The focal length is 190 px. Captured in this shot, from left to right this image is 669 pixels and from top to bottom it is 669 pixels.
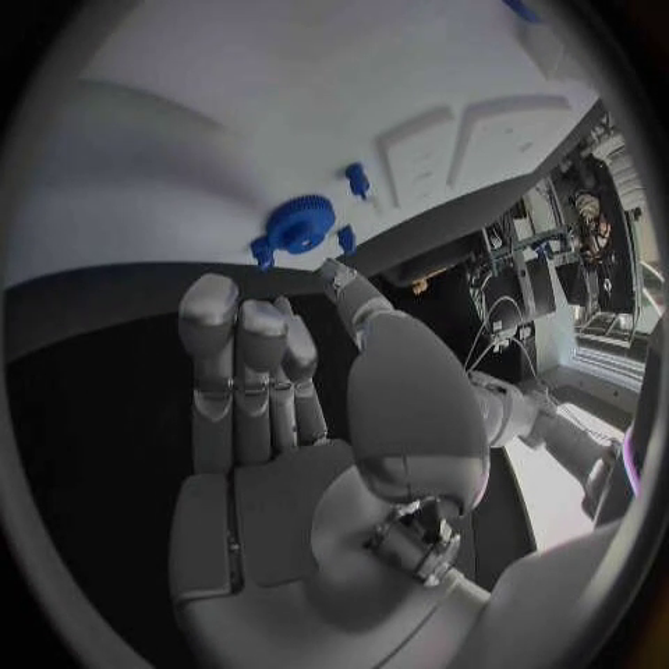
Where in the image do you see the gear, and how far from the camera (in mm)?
(298, 222), 132 mm

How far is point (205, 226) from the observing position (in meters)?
0.104

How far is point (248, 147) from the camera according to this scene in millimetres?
68

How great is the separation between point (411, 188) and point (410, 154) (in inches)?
1.93

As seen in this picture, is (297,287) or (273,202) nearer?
(273,202)

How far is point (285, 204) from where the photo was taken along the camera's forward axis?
124mm

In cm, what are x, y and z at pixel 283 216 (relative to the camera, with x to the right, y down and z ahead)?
(-3.3, -6.7, 12.4)

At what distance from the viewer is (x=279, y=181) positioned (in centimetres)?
10.0

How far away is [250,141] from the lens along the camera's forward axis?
66 millimetres

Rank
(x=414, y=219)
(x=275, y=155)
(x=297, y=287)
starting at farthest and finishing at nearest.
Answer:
(x=297, y=287), (x=414, y=219), (x=275, y=155)

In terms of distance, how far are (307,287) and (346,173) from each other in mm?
346

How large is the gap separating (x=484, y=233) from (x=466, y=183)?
1.000 m

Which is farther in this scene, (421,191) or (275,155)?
(421,191)

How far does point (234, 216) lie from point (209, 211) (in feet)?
0.064

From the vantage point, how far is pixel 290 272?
0.295 metres

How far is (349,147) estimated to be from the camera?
9.1cm

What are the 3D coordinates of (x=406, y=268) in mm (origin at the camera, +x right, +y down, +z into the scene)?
(542, -365, 1229)

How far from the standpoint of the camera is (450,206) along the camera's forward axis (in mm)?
236
